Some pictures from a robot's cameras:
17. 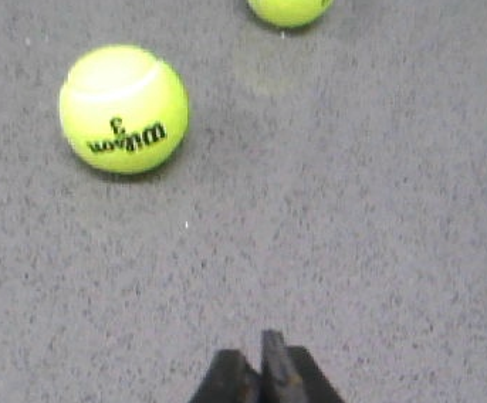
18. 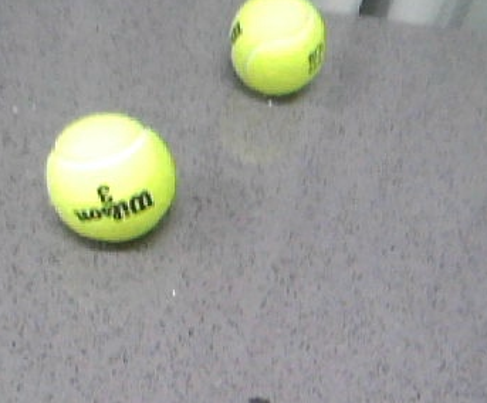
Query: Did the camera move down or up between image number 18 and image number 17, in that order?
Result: Down
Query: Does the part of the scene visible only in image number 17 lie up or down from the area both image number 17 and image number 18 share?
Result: Down
